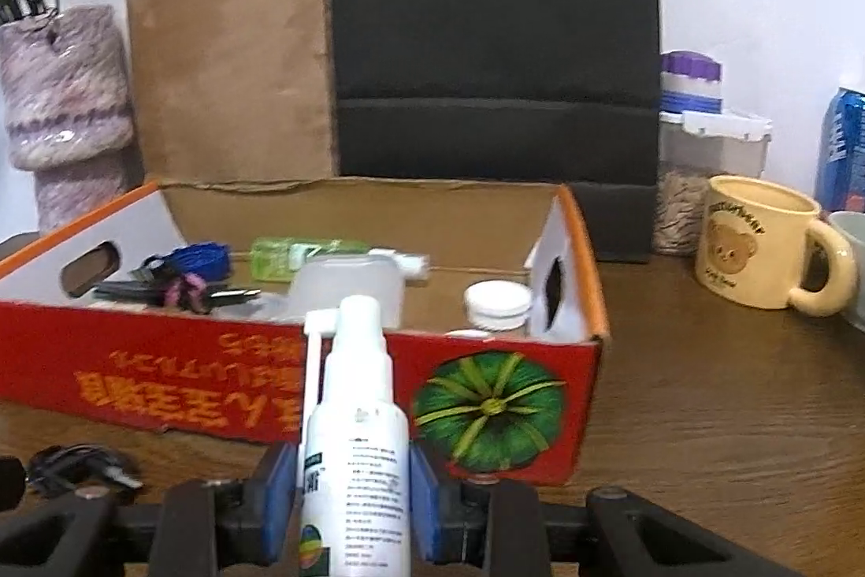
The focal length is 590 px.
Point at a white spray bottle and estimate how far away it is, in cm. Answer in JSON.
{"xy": [356, 505], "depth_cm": 12.4}
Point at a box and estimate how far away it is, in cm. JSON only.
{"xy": [505, 402], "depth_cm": 21.3}
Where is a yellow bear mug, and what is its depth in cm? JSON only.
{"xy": [759, 232], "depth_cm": 33.2}
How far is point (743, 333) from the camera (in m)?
0.32
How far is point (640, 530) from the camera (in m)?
0.08
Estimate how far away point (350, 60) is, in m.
0.42
